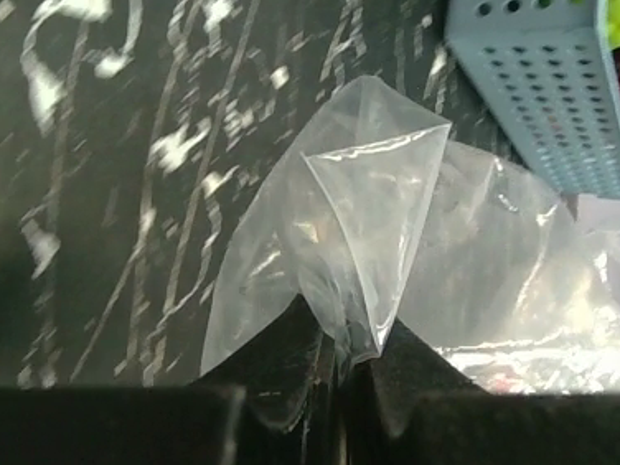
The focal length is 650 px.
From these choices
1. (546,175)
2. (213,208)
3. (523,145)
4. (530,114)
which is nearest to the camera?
(213,208)

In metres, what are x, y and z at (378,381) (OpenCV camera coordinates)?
(0.009, 0.019, 0.082)

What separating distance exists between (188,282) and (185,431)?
156 mm

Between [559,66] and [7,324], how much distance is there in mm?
291

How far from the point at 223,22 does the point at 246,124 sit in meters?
0.032

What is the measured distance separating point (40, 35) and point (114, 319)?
0.227ft

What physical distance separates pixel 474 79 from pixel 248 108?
0.683ft

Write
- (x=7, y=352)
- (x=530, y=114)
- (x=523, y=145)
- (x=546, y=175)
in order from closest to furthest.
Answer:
1. (x=7, y=352)
2. (x=530, y=114)
3. (x=523, y=145)
4. (x=546, y=175)

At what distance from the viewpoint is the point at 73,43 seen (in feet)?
0.487

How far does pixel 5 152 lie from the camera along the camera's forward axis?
137 millimetres

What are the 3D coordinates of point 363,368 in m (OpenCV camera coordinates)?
(0.007, 0.019, 0.089)

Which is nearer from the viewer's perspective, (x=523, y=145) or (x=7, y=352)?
(x=7, y=352)

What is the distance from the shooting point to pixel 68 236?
5.97 inches

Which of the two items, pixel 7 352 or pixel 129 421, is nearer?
pixel 129 421

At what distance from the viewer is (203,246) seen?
0.625 ft

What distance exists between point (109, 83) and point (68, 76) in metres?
0.012

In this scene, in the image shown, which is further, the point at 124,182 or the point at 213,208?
the point at 213,208

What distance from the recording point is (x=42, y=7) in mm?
141

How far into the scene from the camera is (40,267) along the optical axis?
0.146 meters

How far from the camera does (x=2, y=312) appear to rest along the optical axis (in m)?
0.140

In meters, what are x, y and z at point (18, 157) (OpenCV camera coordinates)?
(-0.061, -0.016, 0.139)

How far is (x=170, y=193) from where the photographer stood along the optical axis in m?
0.178

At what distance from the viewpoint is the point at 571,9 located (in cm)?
29.6
